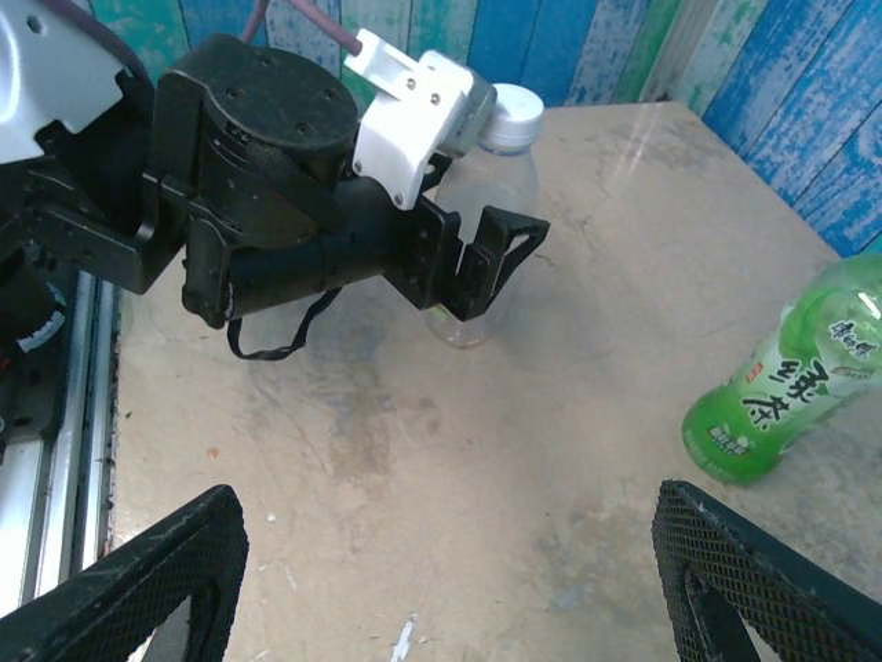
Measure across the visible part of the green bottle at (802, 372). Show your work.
Physical span ≈ 5.4 cm
Opposite edges: (768, 338), (838, 408)
Apparent span = √((838 − 768)² + (408 − 338)²) = 99 px
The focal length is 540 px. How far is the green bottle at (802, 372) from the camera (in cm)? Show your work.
Depth = focal length × physical span / apparent span = 540 × 5.4 / 99 = 29.5 cm
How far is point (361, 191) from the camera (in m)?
0.282
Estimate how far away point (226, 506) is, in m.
0.089
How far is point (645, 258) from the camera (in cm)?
53.9
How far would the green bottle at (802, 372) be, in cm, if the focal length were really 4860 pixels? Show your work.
Depth = focal length × physical span / apparent span = 4860 × 5.4 / 99 = 265.1 cm
